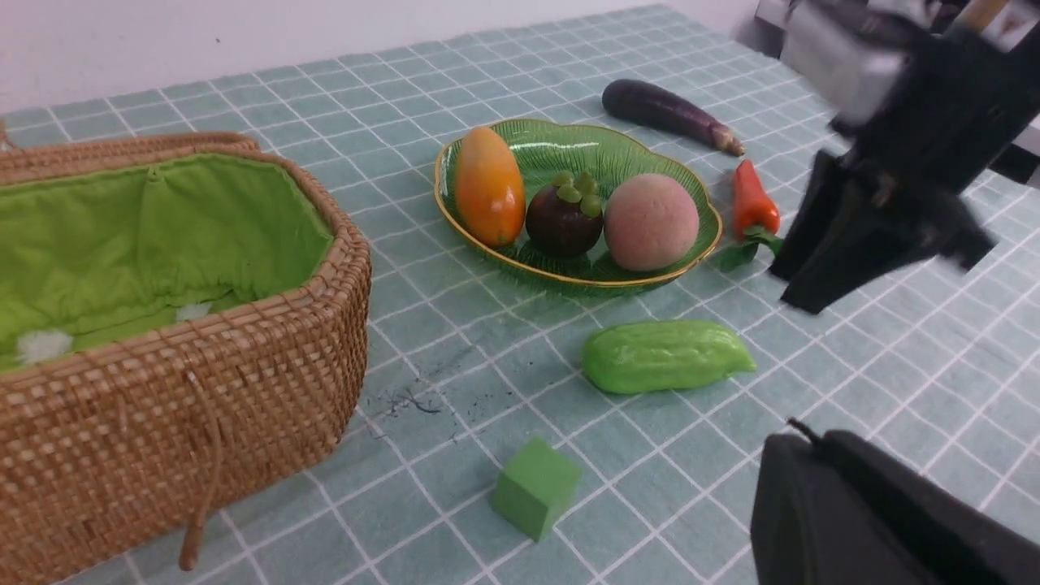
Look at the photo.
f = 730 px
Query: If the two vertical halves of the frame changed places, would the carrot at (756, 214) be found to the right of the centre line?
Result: No
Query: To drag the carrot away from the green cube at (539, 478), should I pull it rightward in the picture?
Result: Yes
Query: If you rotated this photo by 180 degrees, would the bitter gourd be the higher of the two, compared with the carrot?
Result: Yes
